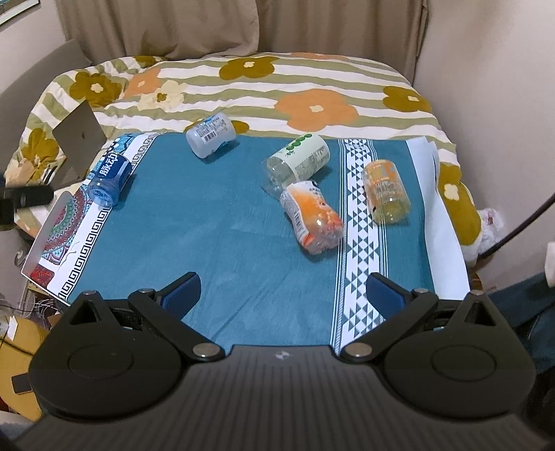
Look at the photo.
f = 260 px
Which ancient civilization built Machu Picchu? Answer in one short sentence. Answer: The Inca built Machu Picchu.
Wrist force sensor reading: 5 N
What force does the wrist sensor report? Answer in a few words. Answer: 5 N
Please tell me the depth of the teal cloth at (225, 225) as seen from the camera. Give it in centimetres. Answer: 37.4 centimeters
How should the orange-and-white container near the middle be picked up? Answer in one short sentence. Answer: Grip it gently around its sides so it doesn't get crushed.
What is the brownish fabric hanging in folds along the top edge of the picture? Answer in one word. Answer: Curtain
For the spot at (389, 296) and the point at (78, 138), which is farther from the camera? Answer: the point at (78, 138)
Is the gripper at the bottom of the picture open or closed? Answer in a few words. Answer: It is open.
Does the spot at (241, 137) lie beyond 32 centimeters of the camera? Yes or no? Answer: yes
